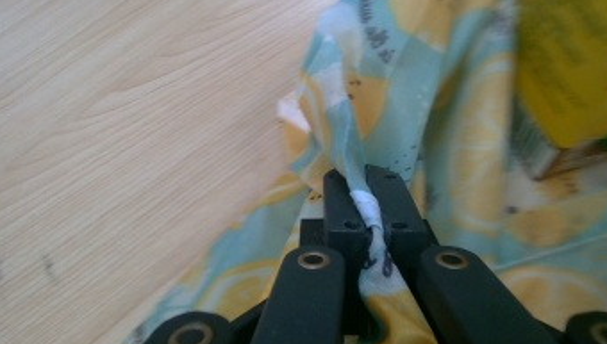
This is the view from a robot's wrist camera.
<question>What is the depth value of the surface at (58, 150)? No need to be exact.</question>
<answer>19 cm</answer>
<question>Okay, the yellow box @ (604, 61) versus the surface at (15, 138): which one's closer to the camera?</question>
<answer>the yellow box @ (604, 61)</answer>
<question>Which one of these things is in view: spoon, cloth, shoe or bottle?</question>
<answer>Cloth</answer>
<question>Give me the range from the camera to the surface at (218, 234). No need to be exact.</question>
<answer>15 cm</answer>
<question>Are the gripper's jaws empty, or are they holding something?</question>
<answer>The jaws are holding something, pinched between their tips.</answer>
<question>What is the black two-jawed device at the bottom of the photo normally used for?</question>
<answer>It is used for grasping and holding objects.</answer>
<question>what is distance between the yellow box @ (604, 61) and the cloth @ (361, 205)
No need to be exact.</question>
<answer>7 cm</answer>
